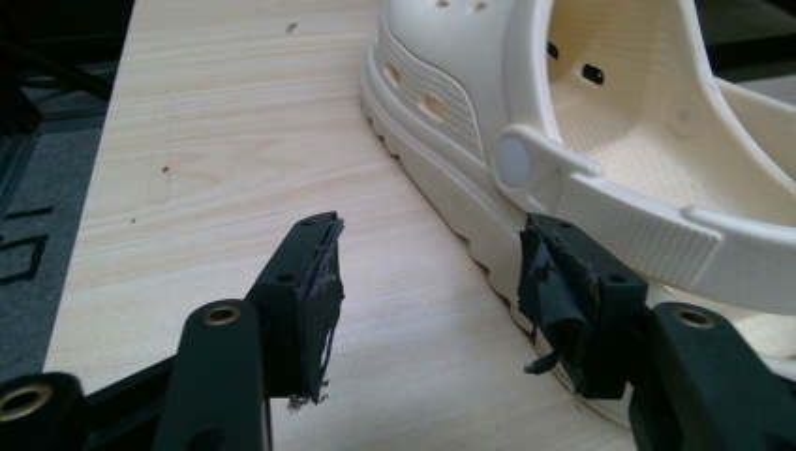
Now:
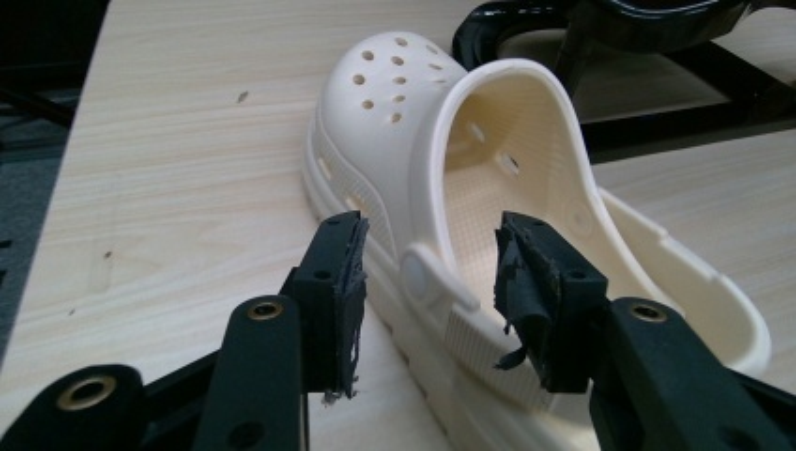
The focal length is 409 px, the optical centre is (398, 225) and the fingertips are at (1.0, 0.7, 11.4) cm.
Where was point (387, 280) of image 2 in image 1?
[468, 182]
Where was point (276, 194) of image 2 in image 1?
[334, 116]
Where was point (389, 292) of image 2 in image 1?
[470, 193]
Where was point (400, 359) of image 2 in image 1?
[479, 272]
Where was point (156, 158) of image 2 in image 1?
[208, 83]
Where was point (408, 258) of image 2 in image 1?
[504, 141]
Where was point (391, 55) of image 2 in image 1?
out of view
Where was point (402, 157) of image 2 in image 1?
[494, 40]
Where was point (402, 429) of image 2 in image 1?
[485, 340]
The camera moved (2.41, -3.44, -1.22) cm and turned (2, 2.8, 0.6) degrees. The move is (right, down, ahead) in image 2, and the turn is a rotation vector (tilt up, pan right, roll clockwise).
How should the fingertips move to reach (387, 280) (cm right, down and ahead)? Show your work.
In image 1: (468, 182)
Lens distortion: small
Corrected for the turn = (468, 182) rotated by (-2, -2.8, -0.6) degrees = (447, 196)
Disparity in y = 196 - 280 = -84 px
Pixels from centre = 196 - 225 = -29 px
Depth = (focal length * move down - pixels from centre * move ahead) / disparity = (409 * (-3.44) - (-29) * (-1.22)) / (-84) = (-1406.96 - 35.38) / (-84) = -1442.34 / (-84) = 17.2 cm
Right of the camera = (x - centre x) * depth / focal length = (387 - 398) * 17.2 / 409 = -0.5 cm
Down from the camera = (y - centre y) * depth / focal length = (280 - 225) * 17.2 / 409 = 2.3 cm
Offset = (right, down, depth) - fingertips = (-0.5, 2.3, 17.2) - (1.0, 0.7, 11.4) = (-1.5, 1.6, 5.8) cm
Would closing now pinch that exact spot? no
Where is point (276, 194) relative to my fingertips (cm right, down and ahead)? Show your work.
In image 1: (334, 116)
Lens distortion: small
Corrected for the turn = (334, 116) rotated by (-2, -2.8, -0.6) degrees = (313, 131)
Disparity in y = 131 - 194 = -63 px
Pixels from centre = 131 - 225 = -94 px
Depth = (focal length * move down - pixels from centre * move ahead) / disparity = (409 * (-3.44) - (-94) * (-1.22)) / (-63) = (-1406.96 - 114.68) / (-63) = -1521.64 / (-63) = 24.2 cm
Right of the camera = (x - centre x) * depth / focal length = (276 - 398) * 24.2 / 409 = -7.2 cm
Down from the camera = (y - centre y) * depth / focal length = (194 - 225) * 24.2 / 409 = -1.8 cm
Offset = (right, down, depth) - fingertips = (-7.2, -1.8, 24.2) - (1.0, 0.7, 11.4) = (-8.2, -2.5, 12.8) cm
Would closing now pinch that exact spot? no
